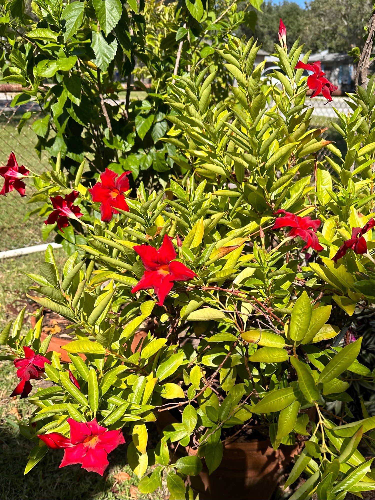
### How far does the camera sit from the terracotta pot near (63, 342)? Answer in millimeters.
I'd say 1281 mm.

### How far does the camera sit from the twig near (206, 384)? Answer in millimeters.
I'd say 788 mm.

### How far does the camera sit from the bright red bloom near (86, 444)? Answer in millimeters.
I'd say 635 mm.

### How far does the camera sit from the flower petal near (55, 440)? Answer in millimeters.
I'd say 638 mm.

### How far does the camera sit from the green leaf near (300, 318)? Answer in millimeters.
I'd say 622 mm.

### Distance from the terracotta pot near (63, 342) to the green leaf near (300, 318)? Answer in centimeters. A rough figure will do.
Roughly 79 cm in a straight line.

